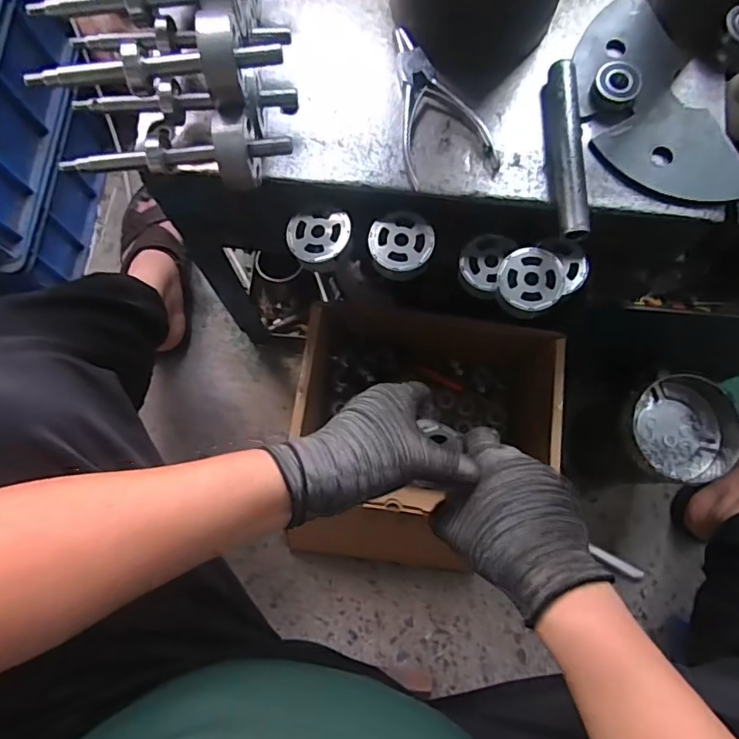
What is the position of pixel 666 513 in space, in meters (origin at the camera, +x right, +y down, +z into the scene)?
(0.447, 0.221, 0.806)

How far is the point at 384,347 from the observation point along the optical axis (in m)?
0.830

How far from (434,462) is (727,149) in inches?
12.94

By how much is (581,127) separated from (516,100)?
0.055 metres

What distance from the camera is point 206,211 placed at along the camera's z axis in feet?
1.629

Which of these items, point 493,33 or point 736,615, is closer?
point 493,33

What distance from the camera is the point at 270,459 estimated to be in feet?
1.150

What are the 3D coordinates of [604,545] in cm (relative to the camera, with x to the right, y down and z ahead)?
(34.9, 26.6, 79.1)

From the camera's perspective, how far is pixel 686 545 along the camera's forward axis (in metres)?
0.779

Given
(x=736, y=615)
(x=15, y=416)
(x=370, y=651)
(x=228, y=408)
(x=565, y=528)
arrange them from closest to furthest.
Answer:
(x=15, y=416) → (x=565, y=528) → (x=736, y=615) → (x=370, y=651) → (x=228, y=408)

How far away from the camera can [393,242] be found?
0.440 meters

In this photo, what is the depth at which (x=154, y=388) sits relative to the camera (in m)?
0.824

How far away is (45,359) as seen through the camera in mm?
359

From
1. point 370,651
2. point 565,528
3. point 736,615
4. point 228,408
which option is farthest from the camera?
point 228,408

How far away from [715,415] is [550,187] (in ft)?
1.350

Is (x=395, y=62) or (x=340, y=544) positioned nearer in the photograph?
(x=395, y=62)

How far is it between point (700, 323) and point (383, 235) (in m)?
0.652

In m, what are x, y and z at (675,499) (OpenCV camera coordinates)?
(0.460, 0.199, 0.805)

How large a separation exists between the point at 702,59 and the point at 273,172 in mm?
361

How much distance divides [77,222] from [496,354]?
69.6cm

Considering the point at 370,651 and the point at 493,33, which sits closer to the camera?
the point at 493,33

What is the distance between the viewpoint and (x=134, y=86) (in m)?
0.350

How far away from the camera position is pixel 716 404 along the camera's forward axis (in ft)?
2.139
